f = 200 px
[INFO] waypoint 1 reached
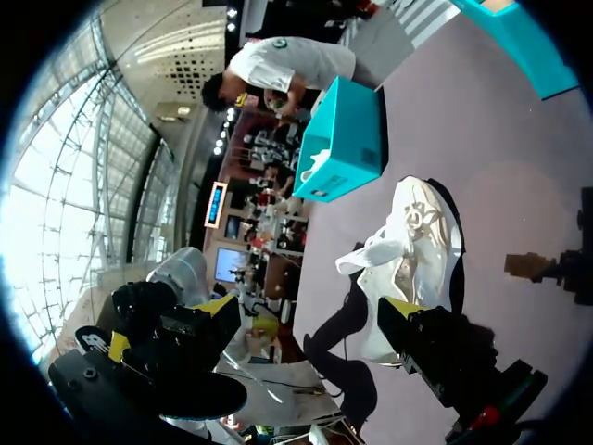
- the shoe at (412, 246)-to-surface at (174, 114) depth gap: 4.50 meters.
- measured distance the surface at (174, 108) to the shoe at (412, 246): 7.84 meters.
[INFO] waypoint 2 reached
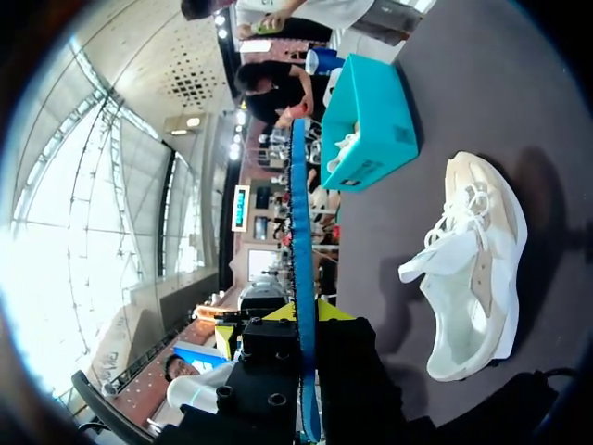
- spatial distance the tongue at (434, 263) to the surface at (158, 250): 6.68 meters.
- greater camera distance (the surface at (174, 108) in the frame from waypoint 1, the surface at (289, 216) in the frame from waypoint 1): The surface at (174, 108) in the frame from waypoint 1.
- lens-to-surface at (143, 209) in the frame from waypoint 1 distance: 4.93 meters.
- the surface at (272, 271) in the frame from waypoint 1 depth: 2.71 meters.
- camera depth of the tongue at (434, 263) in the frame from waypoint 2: 0.13 meters.
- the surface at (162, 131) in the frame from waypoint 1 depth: 4.71 meters.
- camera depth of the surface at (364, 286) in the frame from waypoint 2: 0.60 meters.
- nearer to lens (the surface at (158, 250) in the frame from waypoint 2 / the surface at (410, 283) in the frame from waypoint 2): The surface at (410, 283) in the frame from waypoint 2.
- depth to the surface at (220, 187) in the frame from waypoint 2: 6.88 meters.
